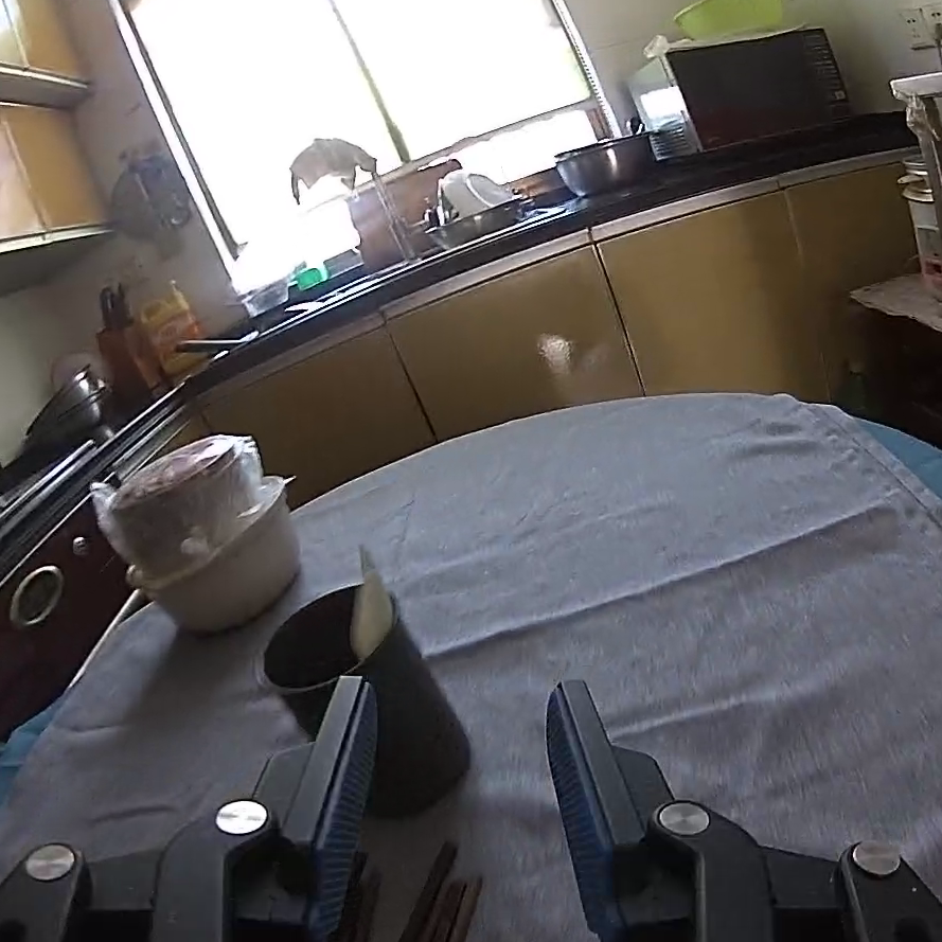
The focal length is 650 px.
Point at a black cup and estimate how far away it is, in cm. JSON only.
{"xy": [422, 759], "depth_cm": 31.4}
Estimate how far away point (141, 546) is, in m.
0.545
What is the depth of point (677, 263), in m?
1.128
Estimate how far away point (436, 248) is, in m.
1.520
